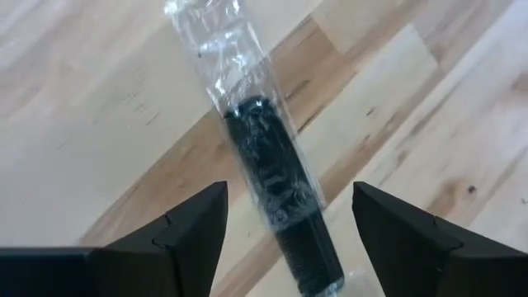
1. With scissors working up from the picture's bottom, which of the black tube or the wrapper do they reach first?
The black tube.
2. If objects in the photo were listed from top to bottom, which of the wrapper or the black tube would come later?
The black tube.
